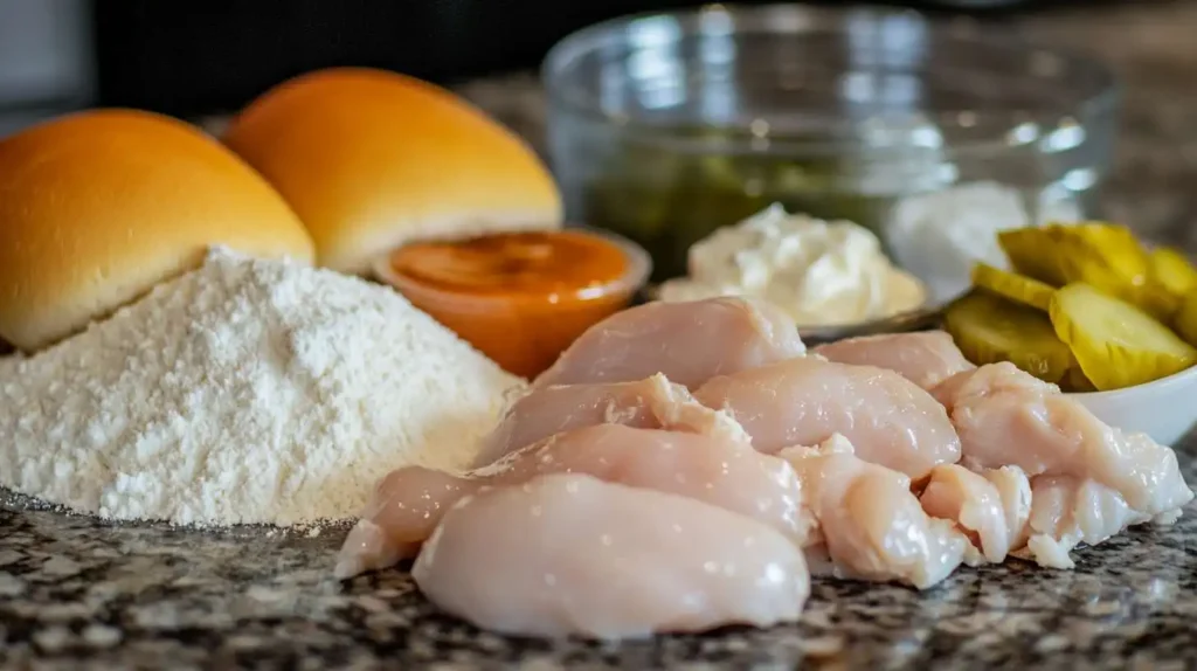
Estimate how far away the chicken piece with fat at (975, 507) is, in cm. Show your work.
Edge pixels: (919, 499), (1032, 499)
Real size ≈ 2.5 cm
Size in the image = 1032 - 919 = 113 px
Focal length ≈ 2660 px
Depth = focal length * real size / size in the image = 2660 * 2.5 / 113 = 58.8 cm
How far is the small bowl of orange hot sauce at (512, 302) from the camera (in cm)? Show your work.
Edge pixels: (374, 275), (650, 259)
Real size ≈ 7.1 cm
Size in the image = sqrt((650 - 374)^2 + (275 - 259)^2) = 276 px
Depth = focal length * real size / size in the image = 2660 * 7.1 / 276 = 68.4 cm
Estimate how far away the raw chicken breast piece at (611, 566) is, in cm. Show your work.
Edge pixels: (415, 558), (809, 576)
Real size ≈ 8.4 cm
Size in the image = sqrt((809 - 415)^2 + (576 - 558)^2) = 394 px
Depth = focal length * real size / size in the image = 2660 * 8.4 / 394 = 56.7 cm
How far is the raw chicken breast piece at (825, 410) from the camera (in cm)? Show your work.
Edge pixels: (694, 393), (960, 443)
Real size ≈ 6.2 cm
Size in the image = sqrt((960 - 694)^2 + (443 - 393)^2) = 271 px
Depth = focal length * real size / size in the image = 2660 * 6.2 / 271 = 60.9 cm
